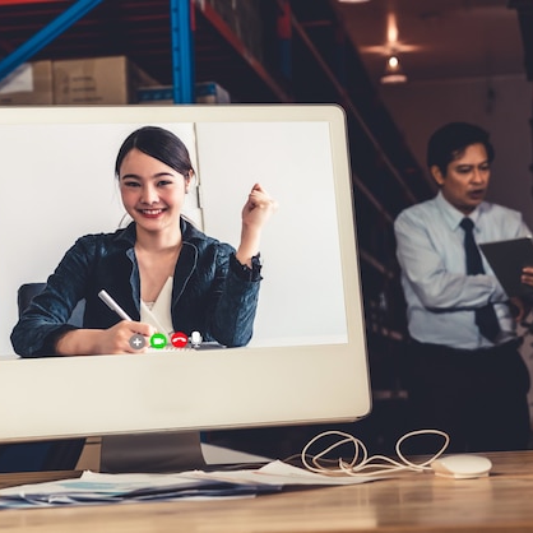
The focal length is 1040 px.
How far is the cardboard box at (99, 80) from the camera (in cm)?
354.7
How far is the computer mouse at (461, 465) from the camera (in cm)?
147.1
